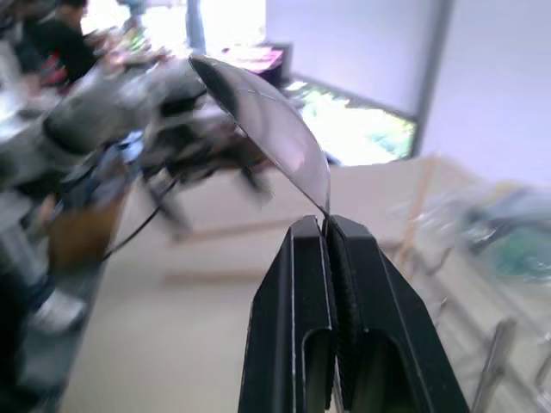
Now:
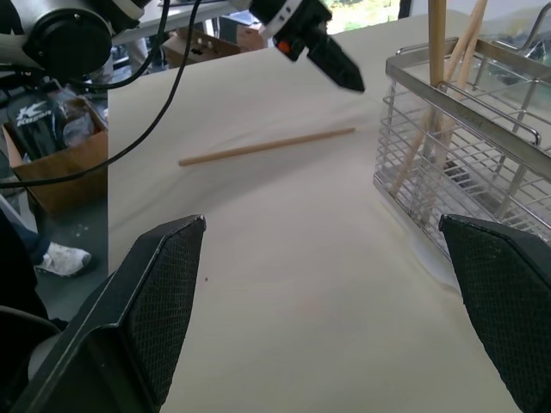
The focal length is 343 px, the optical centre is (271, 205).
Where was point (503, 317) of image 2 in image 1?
on the gripper
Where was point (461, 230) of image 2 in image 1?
on the gripper
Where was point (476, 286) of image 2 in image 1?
on the gripper
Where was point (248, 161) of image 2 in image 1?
[226, 282]
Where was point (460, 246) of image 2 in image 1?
on the gripper
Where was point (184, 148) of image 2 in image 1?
[176, 256]
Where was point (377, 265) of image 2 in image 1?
out of view
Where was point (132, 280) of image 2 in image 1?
on the gripper
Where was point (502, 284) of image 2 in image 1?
on the gripper
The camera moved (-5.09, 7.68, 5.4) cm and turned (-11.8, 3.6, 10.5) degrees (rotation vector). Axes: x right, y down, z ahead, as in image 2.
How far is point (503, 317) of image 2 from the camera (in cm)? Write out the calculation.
Match in image 1: it moves with the camera, so can't triangulate
Depth ≈ 7.2 cm
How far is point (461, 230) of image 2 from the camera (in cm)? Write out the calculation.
Match in image 1: it moves with the camera, so can't triangulate
Depth ≈ 9.1 cm
